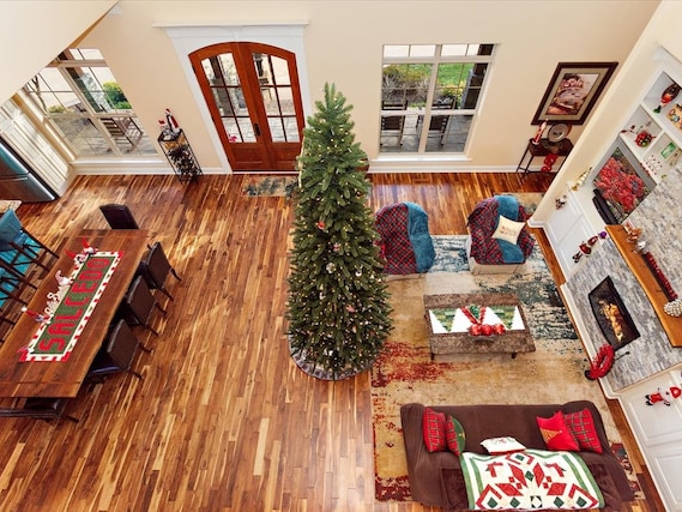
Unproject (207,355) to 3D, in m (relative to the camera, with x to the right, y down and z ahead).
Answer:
(-1.58, 1.19, 4.34)

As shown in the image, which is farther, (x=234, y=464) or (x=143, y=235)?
(x=143, y=235)

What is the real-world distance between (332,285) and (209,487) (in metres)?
2.37

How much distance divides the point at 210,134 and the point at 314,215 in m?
3.90

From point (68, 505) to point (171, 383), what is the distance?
1310 millimetres

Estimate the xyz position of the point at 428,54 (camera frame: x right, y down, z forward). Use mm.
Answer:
(1177, -2693, 4753)

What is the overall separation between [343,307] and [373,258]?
56cm

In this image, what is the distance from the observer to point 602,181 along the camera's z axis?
420 cm

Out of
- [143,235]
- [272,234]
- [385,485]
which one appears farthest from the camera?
[272,234]

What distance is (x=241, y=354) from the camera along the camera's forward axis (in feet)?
14.2

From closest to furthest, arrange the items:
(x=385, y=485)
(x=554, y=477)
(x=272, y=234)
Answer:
(x=554, y=477) < (x=385, y=485) < (x=272, y=234)

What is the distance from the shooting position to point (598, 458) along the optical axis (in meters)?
2.99

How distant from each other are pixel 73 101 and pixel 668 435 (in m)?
8.48

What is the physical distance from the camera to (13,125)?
5437 millimetres

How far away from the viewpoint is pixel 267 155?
604cm

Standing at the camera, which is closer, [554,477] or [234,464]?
[554,477]

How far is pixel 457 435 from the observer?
3.17 meters

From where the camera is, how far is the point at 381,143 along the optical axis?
6064 millimetres

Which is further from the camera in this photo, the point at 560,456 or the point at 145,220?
the point at 145,220

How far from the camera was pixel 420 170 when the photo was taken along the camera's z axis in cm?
618

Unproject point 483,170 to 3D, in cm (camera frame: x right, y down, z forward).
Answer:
(248, -148, 613)

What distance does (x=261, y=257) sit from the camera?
522cm

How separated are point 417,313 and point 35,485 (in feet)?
14.2
